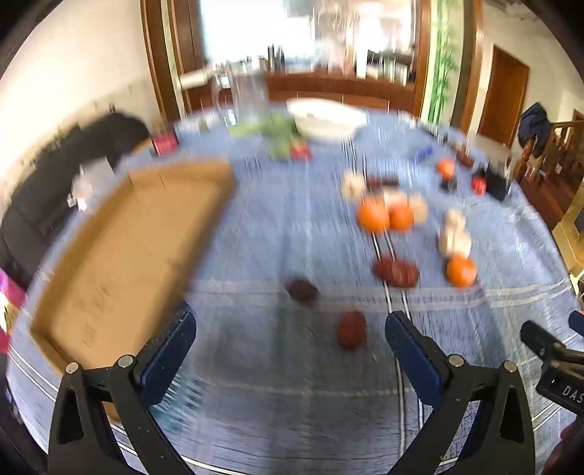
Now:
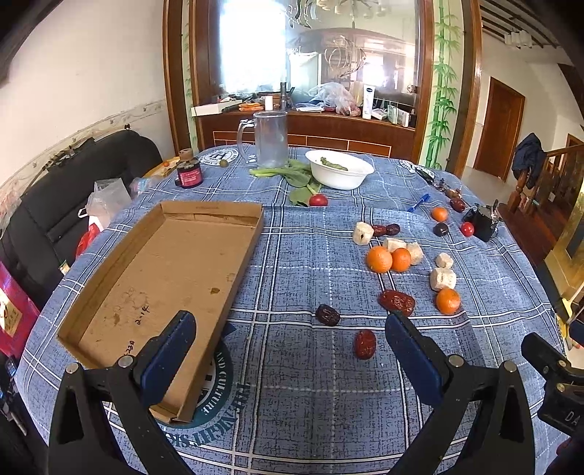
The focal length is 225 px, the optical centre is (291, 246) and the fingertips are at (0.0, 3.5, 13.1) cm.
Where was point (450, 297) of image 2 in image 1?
[464, 266]
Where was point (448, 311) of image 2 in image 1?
[463, 284]
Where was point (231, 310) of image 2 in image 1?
[187, 285]
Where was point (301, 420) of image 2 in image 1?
[263, 430]
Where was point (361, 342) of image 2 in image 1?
[346, 327]
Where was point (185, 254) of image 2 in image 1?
[149, 225]
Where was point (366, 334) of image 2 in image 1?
[353, 318]
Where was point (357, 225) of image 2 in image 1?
[347, 178]
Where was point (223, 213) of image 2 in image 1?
[190, 173]
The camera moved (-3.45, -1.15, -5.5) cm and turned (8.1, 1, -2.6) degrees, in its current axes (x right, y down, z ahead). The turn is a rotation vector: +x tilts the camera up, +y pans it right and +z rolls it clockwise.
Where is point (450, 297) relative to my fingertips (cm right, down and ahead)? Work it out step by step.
Match in image 1: (464, 266)
Lens distortion: too large to triangulate
Depth by eye ~ 21.9 cm
Right of the camera ~ 19.4 cm
Down from the camera ~ 6.3 cm
Offset = (right, down, depth) - fingertips = (19.4, 6.3, 21.9) - (0.0, 3.5, 13.1) = (19.4, 2.8, 8.8) cm
Between the fingers? no
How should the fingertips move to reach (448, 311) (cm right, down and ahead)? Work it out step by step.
Match in image 1: (463, 284)
Lens distortion: too large to triangulate
Depth by eye ~ 21.8 cm
Right of the camera ~ 19.4 cm
Down from the camera ~ 8.1 cm
Offset = (right, down, depth) - fingertips = (19.4, 8.1, 21.8) - (0.0, 3.5, 13.1) = (19.4, 4.6, 8.7) cm
Between the fingers? no
